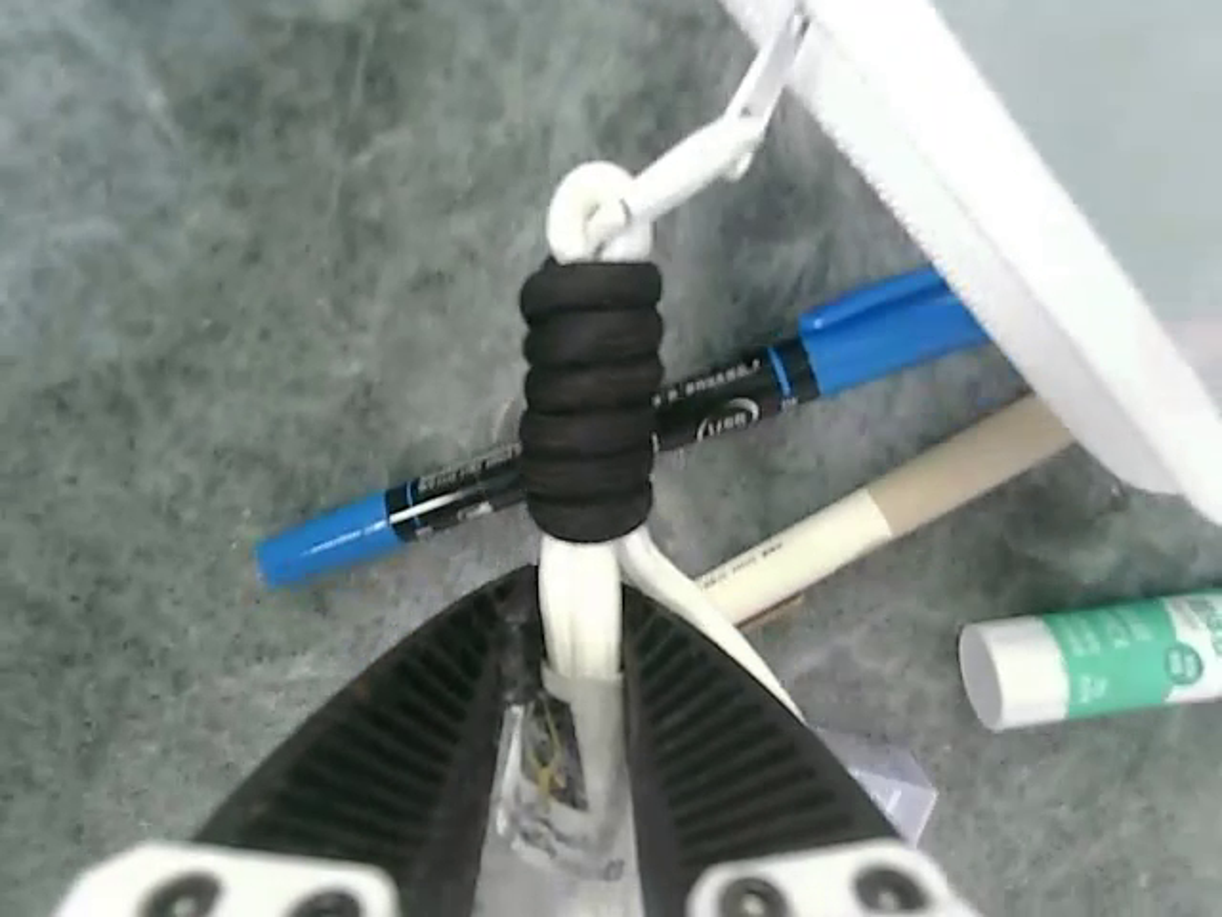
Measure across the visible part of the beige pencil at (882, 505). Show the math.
True size: about 1.1 cm
Opposite edges: (870, 483), (898, 535)
Size in the image = sqrt((898 - 870)^2 + (535 - 483)^2) = 59 px
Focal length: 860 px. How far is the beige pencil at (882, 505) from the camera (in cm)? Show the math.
Depth = focal length * true size / size in the image = 860 * 1.1 / 59 = 16.0 cm
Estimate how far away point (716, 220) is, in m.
0.143
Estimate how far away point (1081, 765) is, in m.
0.179
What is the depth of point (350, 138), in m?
0.137
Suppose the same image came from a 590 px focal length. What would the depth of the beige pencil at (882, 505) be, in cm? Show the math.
Depth = focal length * true size / size in the image = 590 * 1.1 / 59 = 11.0 cm
